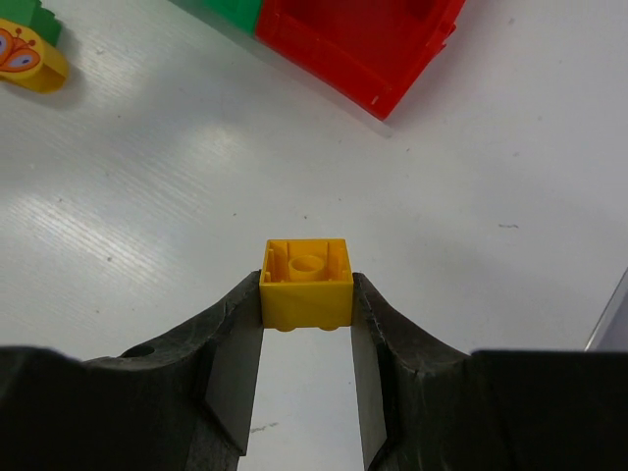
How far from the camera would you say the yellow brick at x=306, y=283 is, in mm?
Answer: 134 millimeters, roughly.
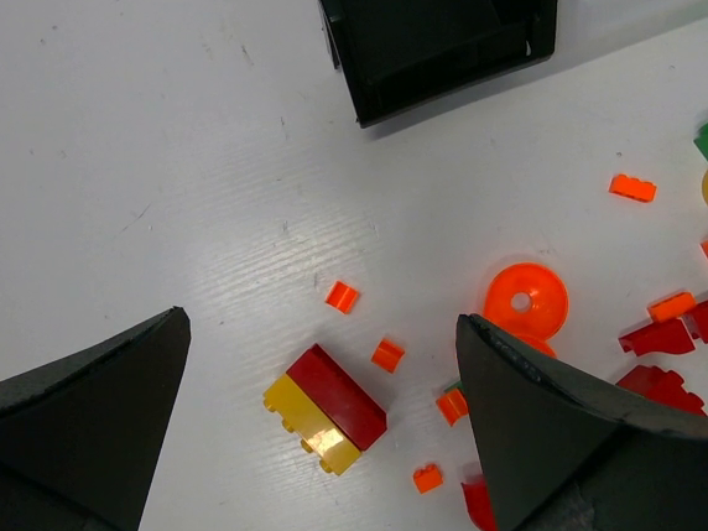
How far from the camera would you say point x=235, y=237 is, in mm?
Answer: 315 millimeters, roughly.
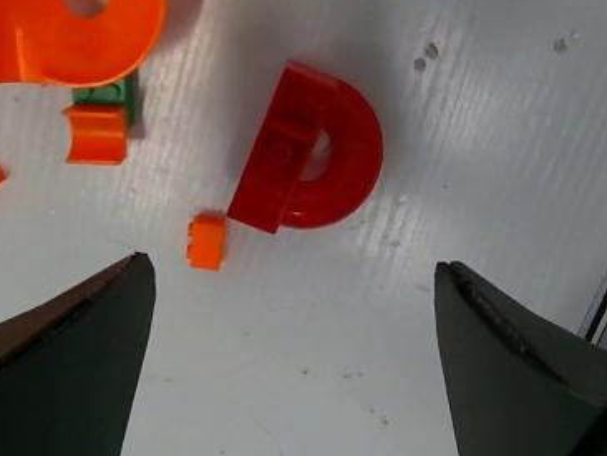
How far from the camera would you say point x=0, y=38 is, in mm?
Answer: 168 millimeters, roughly.
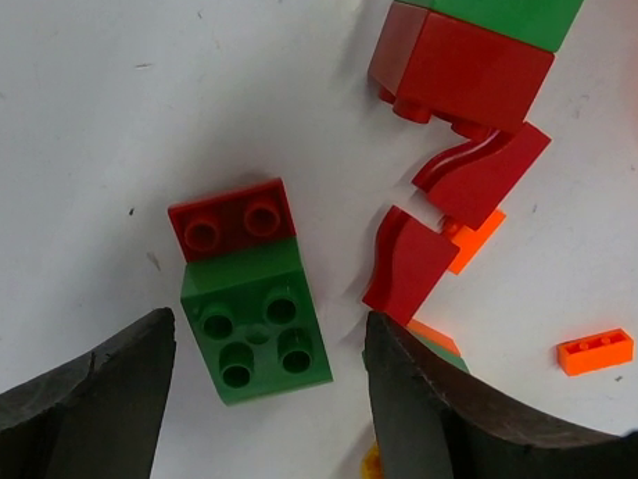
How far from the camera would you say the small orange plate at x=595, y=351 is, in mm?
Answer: 199 millimeters, roughly.
